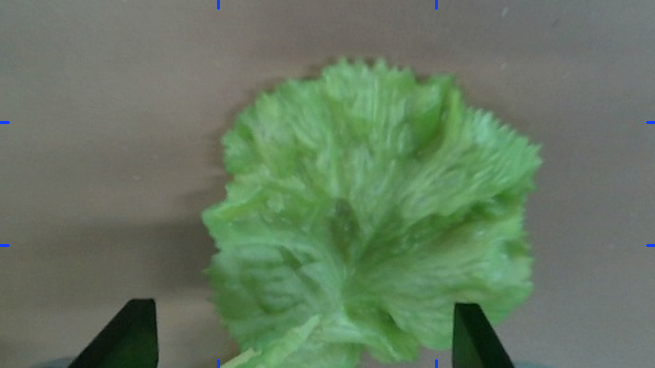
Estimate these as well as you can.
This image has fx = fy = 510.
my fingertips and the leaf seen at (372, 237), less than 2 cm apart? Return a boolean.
False
